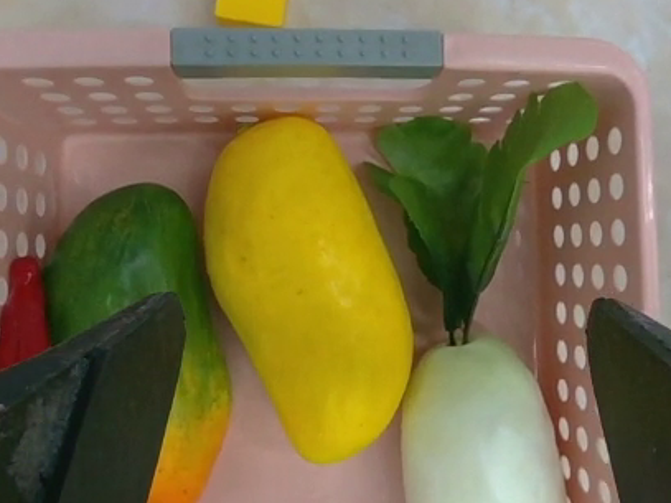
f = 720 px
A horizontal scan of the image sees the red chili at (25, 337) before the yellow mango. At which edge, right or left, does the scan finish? Right.
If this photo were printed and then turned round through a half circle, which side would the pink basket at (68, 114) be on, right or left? Right.
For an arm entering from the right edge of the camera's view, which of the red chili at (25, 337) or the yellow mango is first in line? The yellow mango.
